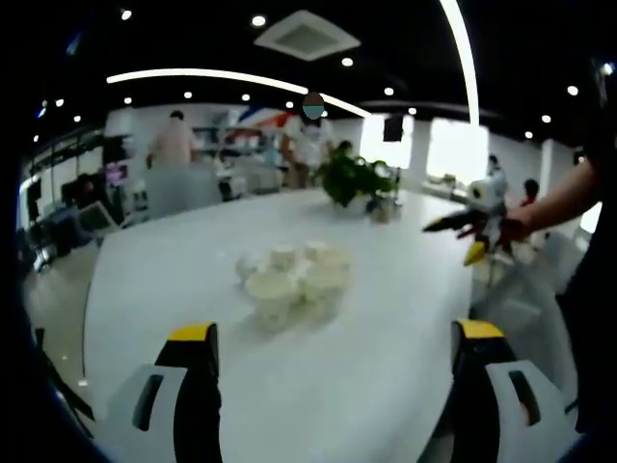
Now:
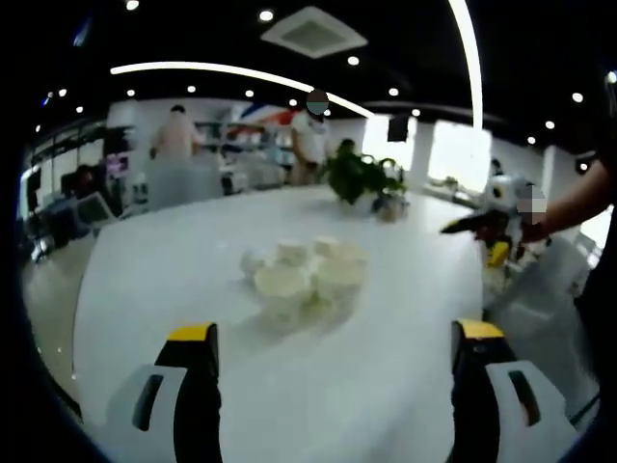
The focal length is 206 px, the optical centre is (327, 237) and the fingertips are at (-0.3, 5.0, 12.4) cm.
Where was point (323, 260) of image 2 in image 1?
[311, 265]
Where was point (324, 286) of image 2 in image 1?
[311, 290]
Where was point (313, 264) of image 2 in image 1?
[301, 269]
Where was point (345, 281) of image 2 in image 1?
[328, 284]
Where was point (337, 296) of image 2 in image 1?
[322, 298]
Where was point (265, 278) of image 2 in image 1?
[256, 283]
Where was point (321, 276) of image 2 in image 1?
[308, 280]
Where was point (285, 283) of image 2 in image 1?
[274, 288]
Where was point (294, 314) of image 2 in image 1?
[283, 315]
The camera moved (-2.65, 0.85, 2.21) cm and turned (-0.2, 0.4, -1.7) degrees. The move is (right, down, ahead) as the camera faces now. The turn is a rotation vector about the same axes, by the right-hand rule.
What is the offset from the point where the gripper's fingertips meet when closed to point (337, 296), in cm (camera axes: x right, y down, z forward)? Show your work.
In image 1: (322, 298)
Lens distortion: small
With the camera's turn undone = (322, 298) rotated by (0.2, -0.4, 1.7) degrees = (319, 297)
Shift in x = 319 - 337 = -18 px
Pixels from centre = 319 - 327 = -8 px
Depth = (focal length * move right - pixels from centre * move ahead) / shift = (206 * (-2.65) - (-8) * 2.21) / (-18) = (-545.9 - (-17.68)) / (-18) = -528.22 / (-18) = 29.3 cm
Right of the camera: about 1.5 cm
Down from the camera: about 8.7 cm
Offset = (right, down, depth) - fingertips = (1.5, 8.7, 29.3) - (-0.3, 5.0, 12.4) = (1.8, 3.7, 16.9) cm
Is that point where the fingertips would close? no
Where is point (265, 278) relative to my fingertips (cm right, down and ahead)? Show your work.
In image 1: (256, 283)
Lens distortion: too large to triangulate
Depth by eye: about 27.4 cm
Right of the camera: about -8.7 cm
Down from the camera: about 5.7 cm
Offset = (right, down, depth) - fingertips = (-8.7, 5.7, 27.4) - (-0.3, 5.0, 12.4) = (-8.4, 0.7, 15.0) cm
Is that point where the fingertips would close? no
